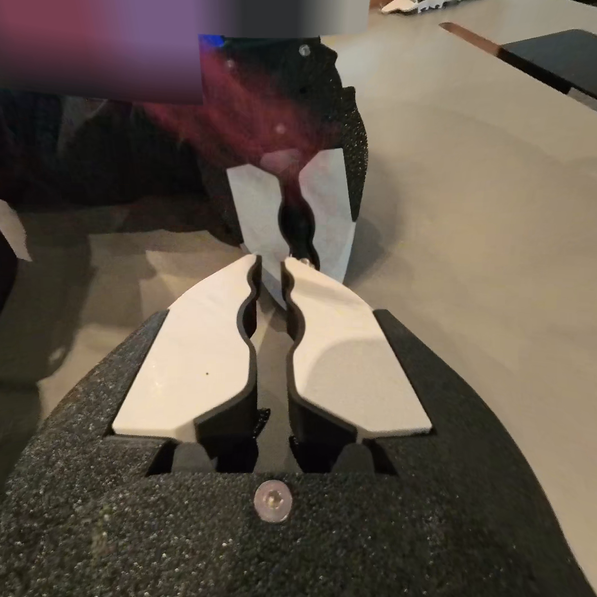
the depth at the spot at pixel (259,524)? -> 4.7 centimeters
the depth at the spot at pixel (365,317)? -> 9.4 centimeters
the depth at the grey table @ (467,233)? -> 22.0 centimeters
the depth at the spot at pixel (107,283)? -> 21.9 centimeters
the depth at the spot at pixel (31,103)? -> 21.7 centimeters
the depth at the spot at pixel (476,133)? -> 28.6 centimeters
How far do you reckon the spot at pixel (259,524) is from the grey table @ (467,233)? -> 22.2 centimeters
